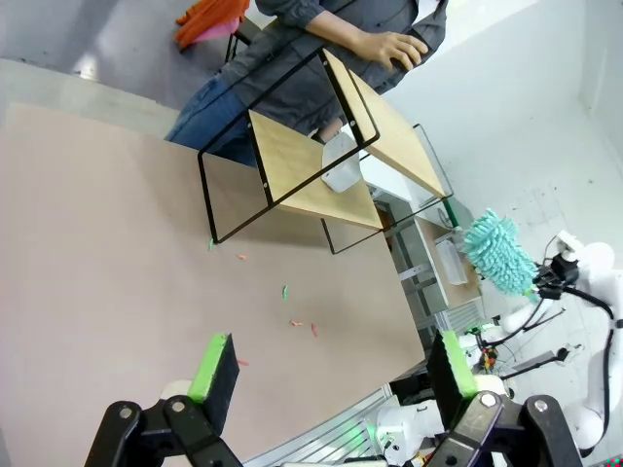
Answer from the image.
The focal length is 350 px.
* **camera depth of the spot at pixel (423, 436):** 93.7 cm
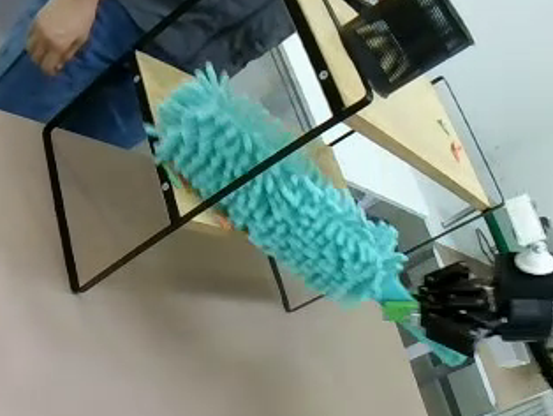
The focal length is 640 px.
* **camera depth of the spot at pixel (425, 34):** 55.2 cm
